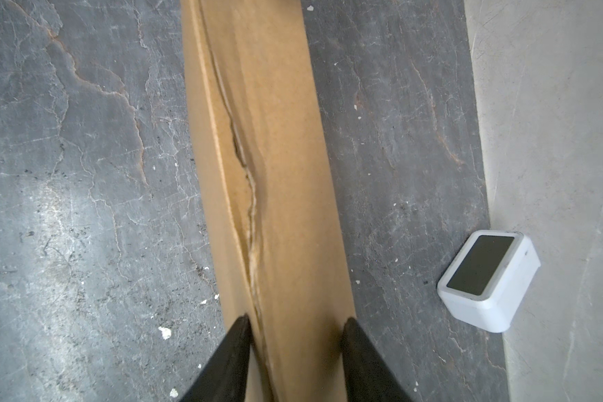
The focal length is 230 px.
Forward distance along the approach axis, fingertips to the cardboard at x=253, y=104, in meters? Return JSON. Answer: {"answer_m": 0.028}
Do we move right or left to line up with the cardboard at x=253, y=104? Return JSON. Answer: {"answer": "left"}
